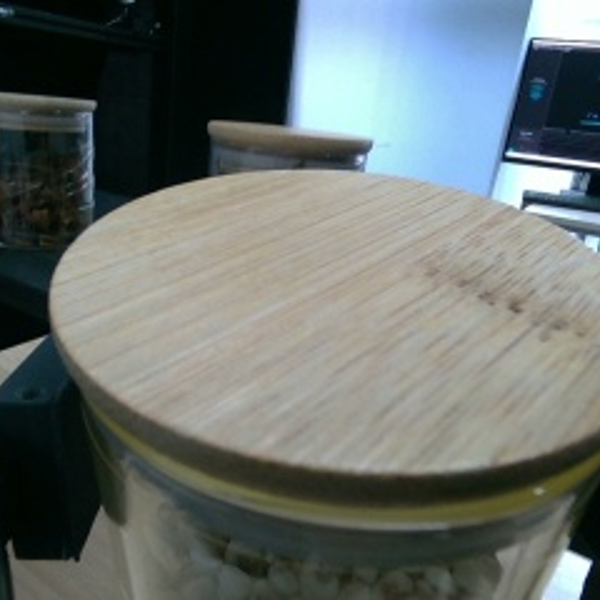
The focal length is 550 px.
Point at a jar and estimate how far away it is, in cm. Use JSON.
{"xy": [33, 128], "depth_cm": 30.0}
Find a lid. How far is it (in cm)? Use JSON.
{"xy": [346, 333], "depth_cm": 6.1}
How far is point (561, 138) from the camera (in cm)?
159.8
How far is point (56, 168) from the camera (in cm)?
31.1
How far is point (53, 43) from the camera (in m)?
1.352
